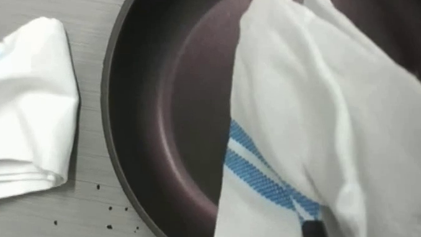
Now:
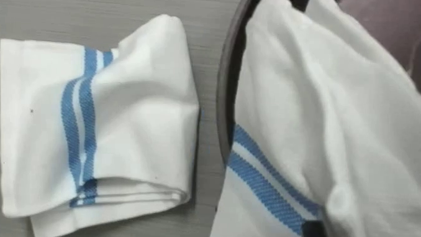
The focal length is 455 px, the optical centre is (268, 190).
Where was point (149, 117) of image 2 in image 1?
[32, 108]
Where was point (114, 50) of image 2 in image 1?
[0, 45]
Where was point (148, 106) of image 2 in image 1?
[31, 98]
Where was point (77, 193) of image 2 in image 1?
out of view
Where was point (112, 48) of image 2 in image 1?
out of view
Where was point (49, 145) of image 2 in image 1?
out of view
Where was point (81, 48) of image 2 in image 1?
out of view
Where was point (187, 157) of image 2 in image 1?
[68, 143]
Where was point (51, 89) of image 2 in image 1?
out of view
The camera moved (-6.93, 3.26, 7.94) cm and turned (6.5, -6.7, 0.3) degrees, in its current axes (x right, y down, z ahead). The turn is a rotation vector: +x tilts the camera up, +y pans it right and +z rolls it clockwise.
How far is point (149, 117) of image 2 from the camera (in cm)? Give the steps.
Match in image 1: (32, 108)
Lens distortion: small
Without the rotation = (32, 108) rotated by (-6.5, 6.7, -0.3) degrees = (98, 164)
Disparity in x = 98 - 149 = -51 px
Pixels from centre = 98 - 268 = -170 px
Depth = (focal length * move right - pixels from centre * move ahead) / disparity = (455 * (-6.93) - (-170) * 7.94) / (-51) = (-3153.15 - (-1349.8)) / (-51) = -1803.35 / (-51) = 35.4 cm
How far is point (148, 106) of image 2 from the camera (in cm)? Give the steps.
Match in image 1: (31, 98)
Lens distortion: small
Without the rotation = (31, 98) rotated by (-6.5, 6.7, -0.3) degrees = (98, 155)
Disparity in x = 98 - 148 = -50 px
Pixels from centre = 98 - 268 = -170 px
Depth = (focal length * move right - pixels from centre * move ahead) / disparity = (455 * (-6.93) - (-170) * 7.94) / (-50) = (-3153.15 - (-1349.8)) / (-50) = -1803.35 / (-50) = 36.1 cm
